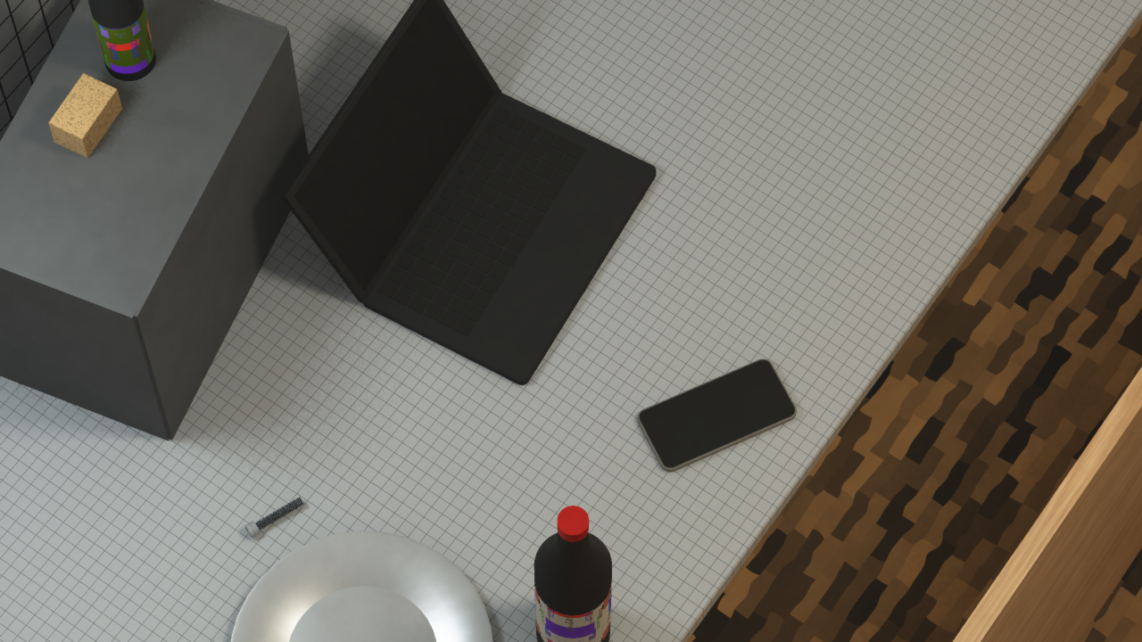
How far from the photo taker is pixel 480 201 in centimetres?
334.7

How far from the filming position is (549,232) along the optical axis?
3332 mm

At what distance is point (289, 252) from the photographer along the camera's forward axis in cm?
333.4

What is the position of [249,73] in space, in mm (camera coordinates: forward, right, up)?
(3093, -325, 250)

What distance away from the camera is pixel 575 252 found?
332.0cm

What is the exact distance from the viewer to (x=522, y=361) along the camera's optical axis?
3263mm

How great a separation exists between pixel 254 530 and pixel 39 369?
0.284m

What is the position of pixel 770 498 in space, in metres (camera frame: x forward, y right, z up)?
(3.205, 0.209, -0.187)

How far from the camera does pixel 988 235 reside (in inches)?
158.86

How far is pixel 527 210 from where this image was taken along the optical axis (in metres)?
3.343

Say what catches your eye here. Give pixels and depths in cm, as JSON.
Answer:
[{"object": "bolt", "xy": [272, 517], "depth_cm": 318.5}, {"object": "laptop", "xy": [462, 200], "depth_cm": 334.8}]

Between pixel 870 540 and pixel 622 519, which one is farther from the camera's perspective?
pixel 870 540

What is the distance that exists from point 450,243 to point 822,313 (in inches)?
16.15

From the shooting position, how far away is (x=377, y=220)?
3285mm

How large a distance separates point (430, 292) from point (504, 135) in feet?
0.691

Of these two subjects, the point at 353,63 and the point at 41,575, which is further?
the point at 353,63

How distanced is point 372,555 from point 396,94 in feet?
1.630

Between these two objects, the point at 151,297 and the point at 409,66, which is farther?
the point at 409,66
